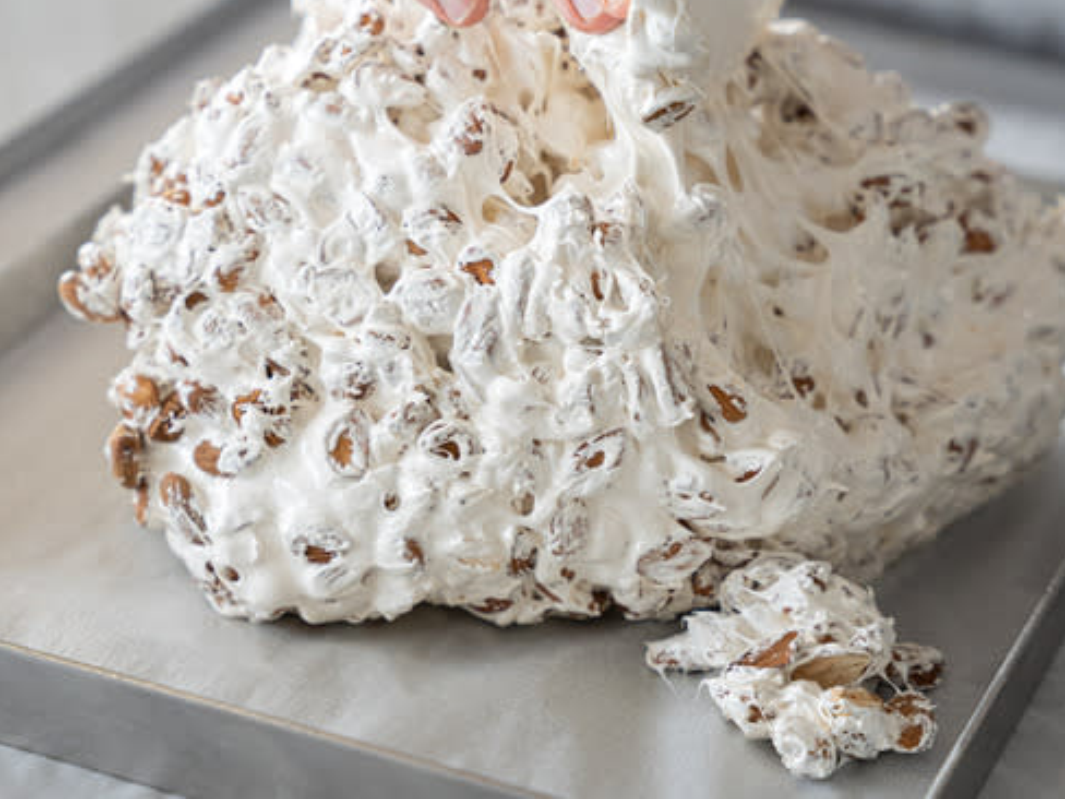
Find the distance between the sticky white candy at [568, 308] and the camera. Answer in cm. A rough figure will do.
89 centimeters
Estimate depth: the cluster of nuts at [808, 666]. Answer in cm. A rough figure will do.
89 centimeters
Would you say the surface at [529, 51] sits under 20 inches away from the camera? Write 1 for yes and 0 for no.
0
